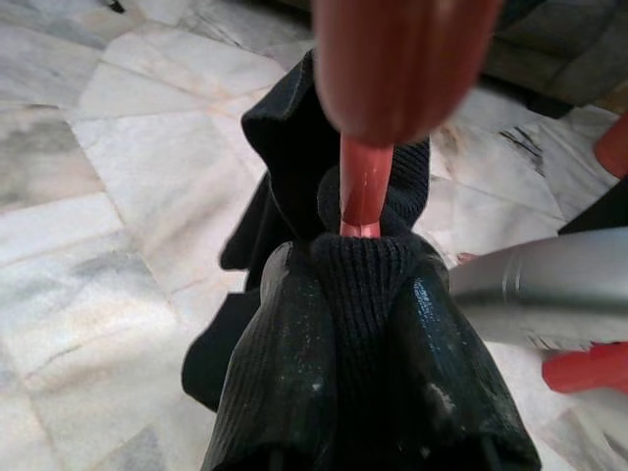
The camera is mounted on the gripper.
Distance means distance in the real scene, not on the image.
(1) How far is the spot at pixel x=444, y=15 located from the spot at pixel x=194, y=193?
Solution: Roughly 94.7 cm.
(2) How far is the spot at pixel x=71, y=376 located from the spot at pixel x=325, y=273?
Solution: Roughly 83.2 cm.
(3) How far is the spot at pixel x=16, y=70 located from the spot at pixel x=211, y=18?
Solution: Roughly 58.6 cm.
